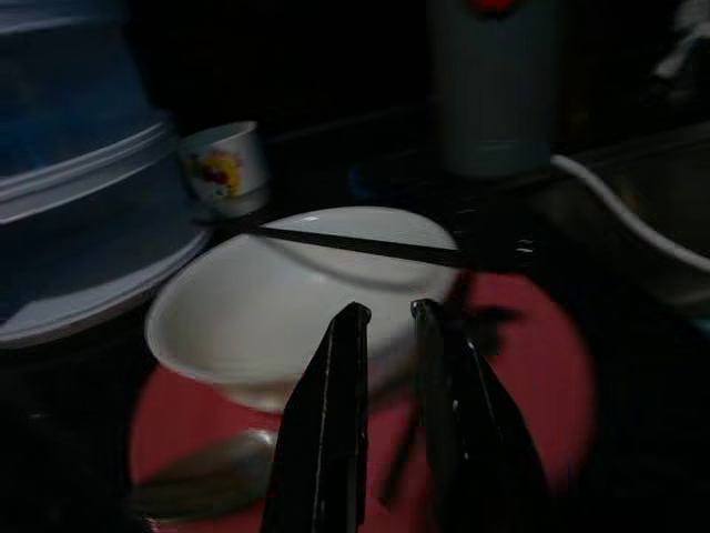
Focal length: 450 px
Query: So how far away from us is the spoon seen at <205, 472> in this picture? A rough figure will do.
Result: Around 0.19 m.
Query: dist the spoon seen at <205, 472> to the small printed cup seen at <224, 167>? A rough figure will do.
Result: Close to 0.34 m.
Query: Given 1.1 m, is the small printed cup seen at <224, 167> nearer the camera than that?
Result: Yes
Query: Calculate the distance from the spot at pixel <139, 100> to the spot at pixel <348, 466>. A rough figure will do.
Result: Just about 0.49 m.
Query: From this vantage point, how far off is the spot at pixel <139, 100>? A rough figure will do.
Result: Its depth is about 0.45 m.
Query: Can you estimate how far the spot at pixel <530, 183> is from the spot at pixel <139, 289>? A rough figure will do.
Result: approx 0.39 m
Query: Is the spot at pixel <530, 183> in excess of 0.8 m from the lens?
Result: No
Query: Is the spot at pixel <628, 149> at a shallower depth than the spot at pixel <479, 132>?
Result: No
